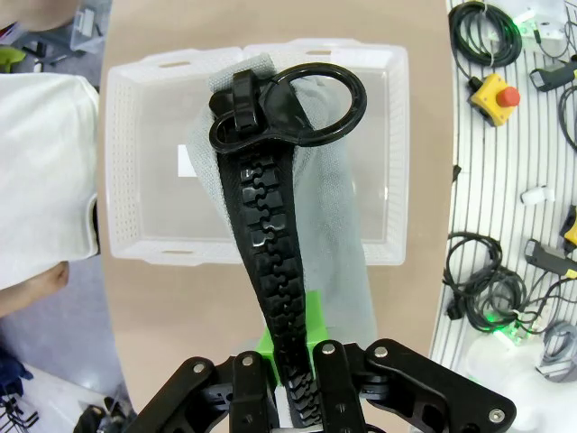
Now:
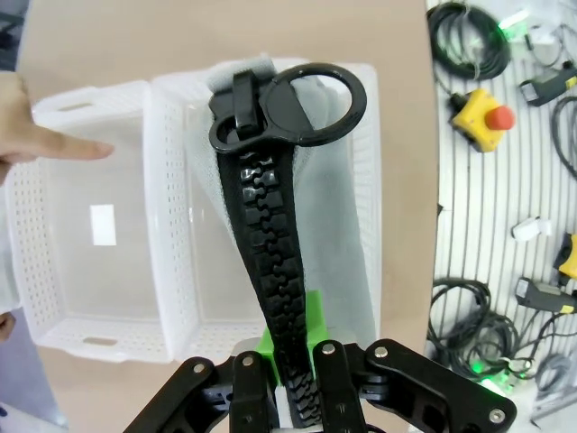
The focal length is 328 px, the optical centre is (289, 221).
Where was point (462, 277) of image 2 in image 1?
[477, 232]
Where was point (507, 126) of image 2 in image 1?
[514, 104]
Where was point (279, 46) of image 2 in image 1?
[335, 31]
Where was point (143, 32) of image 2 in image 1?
[227, 13]
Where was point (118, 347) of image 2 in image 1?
[195, 255]
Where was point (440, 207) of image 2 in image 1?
[458, 170]
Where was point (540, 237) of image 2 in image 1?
[547, 204]
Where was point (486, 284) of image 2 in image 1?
[498, 241]
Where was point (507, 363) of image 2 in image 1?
[516, 314]
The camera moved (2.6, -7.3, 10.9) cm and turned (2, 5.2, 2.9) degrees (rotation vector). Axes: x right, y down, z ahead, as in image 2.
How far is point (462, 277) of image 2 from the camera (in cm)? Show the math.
In image 1: (477, 232)
Lens distortion: too large to triangulate
Depth by eye ≈ 51.5 cm
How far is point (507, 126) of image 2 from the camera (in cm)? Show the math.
In image 1: (514, 104)
Lens distortion: too large to triangulate
Depth by eye ≈ 38.2 cm
